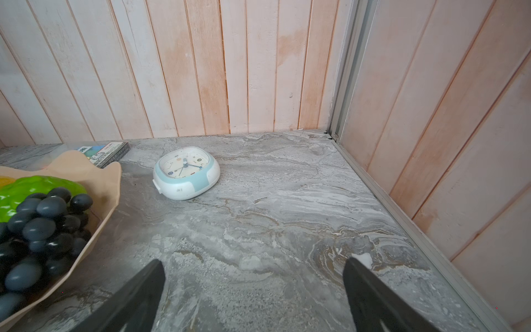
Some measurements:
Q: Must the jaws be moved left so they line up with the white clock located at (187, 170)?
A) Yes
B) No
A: A)
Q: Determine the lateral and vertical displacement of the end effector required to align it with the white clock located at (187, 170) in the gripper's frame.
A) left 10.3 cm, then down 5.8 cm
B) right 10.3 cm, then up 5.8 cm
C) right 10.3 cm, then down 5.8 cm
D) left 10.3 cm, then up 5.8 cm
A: A)
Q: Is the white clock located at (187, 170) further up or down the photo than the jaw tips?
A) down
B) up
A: B)
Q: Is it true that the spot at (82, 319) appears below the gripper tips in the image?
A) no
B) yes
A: B)
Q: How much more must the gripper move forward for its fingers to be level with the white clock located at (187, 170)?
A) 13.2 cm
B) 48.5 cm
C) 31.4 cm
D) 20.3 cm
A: D)
